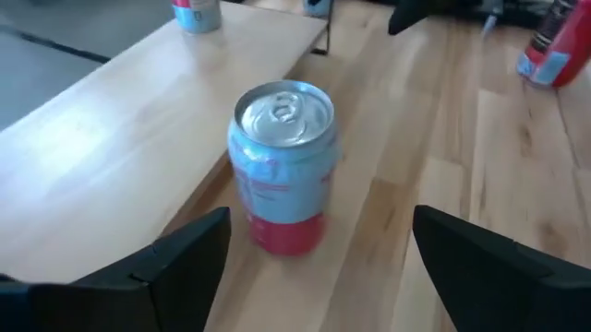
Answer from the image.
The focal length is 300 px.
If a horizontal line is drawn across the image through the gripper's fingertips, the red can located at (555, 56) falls above it.
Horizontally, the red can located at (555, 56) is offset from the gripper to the right.
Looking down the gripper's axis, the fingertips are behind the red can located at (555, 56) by 26.9 cm.
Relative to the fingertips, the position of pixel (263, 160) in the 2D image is higher.
